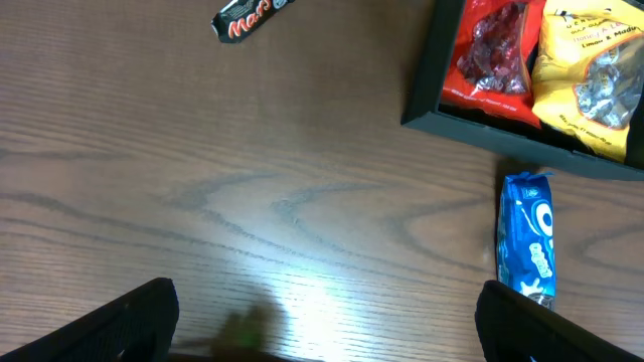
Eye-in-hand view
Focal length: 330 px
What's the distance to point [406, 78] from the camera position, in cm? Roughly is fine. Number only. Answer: 32
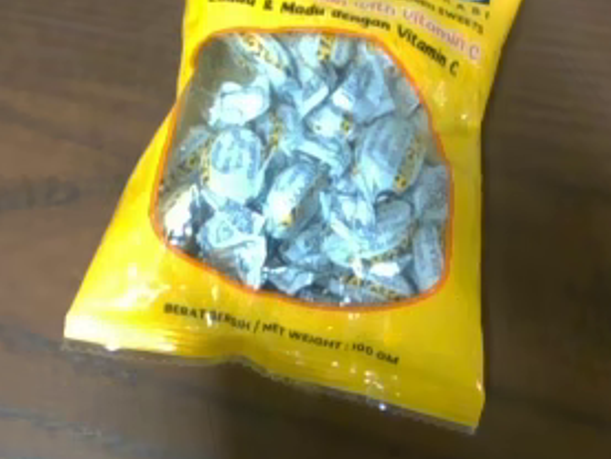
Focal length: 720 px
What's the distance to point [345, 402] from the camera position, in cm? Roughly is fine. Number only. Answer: 20
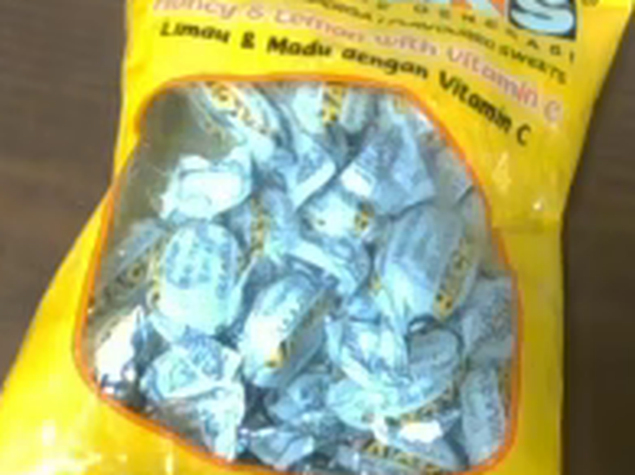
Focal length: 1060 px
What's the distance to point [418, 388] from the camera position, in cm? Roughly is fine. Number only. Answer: 19
